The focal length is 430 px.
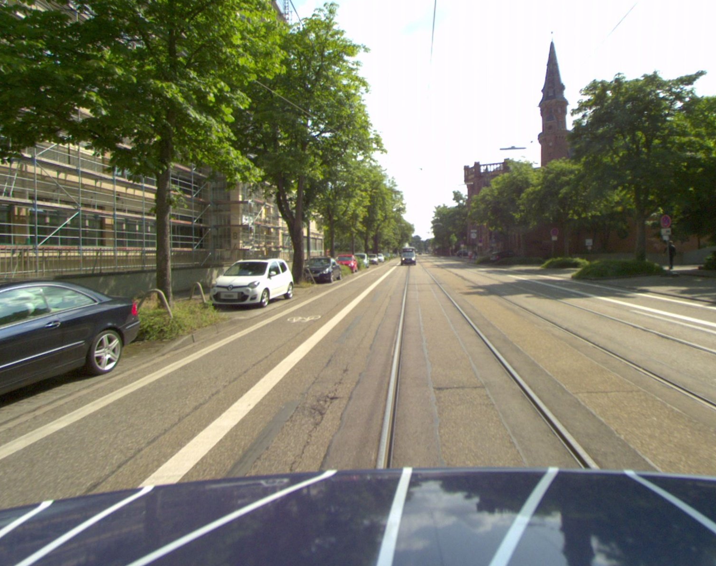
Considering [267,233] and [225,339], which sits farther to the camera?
[267,233]

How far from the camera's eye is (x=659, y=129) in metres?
19.6

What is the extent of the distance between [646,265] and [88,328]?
67.5 feet

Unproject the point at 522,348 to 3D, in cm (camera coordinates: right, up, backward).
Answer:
(273, -107, -686)

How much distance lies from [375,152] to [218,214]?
20218 millimetres

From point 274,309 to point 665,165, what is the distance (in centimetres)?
1644

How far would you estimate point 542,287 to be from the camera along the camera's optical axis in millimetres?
16037

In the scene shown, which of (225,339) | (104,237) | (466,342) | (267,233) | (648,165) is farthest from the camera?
(267,233)

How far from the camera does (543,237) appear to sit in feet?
169

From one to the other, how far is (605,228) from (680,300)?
41553 millimetres

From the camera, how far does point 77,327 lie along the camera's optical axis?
6.21 metres

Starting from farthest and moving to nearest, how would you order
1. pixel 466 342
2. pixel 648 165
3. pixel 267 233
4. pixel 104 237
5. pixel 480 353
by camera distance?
pixel 267 233
pixel 104 237
pixel 648 165
pixel 466 342
pixel 480 353

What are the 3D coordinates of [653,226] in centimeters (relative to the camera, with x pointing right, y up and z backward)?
(3360, 626, -4475)

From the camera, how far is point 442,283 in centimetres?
1939

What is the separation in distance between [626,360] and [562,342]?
126cm

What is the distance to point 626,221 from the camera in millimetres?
37027

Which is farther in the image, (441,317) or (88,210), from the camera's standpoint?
(88,210)

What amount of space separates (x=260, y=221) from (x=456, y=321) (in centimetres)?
3686

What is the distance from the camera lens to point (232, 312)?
13641 mm

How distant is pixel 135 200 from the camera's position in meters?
30.1

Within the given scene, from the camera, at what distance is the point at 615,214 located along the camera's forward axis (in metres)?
39.8

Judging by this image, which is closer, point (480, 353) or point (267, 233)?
point (480, 353)

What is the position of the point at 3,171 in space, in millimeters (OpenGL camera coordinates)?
(-15491, 5041, -20908)
